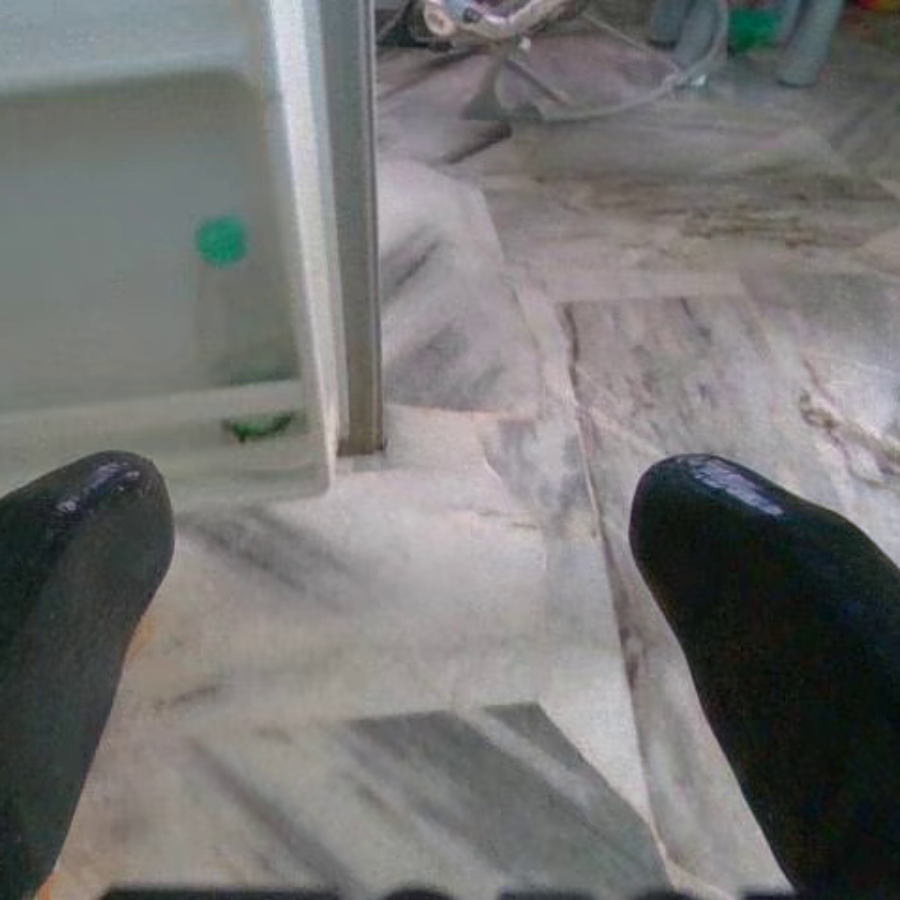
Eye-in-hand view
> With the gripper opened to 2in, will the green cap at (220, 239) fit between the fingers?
yes
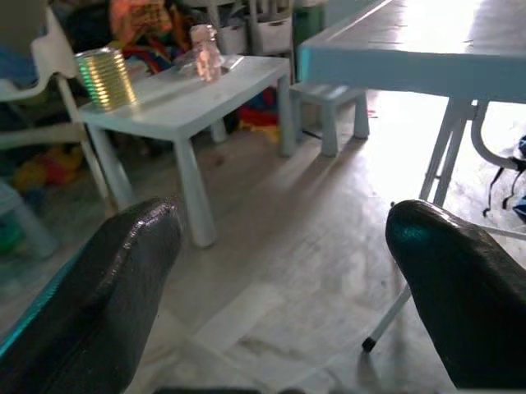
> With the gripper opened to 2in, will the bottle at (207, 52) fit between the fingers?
no
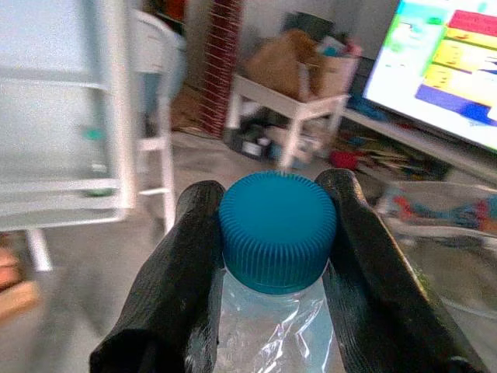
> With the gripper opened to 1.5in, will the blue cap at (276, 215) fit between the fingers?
yes
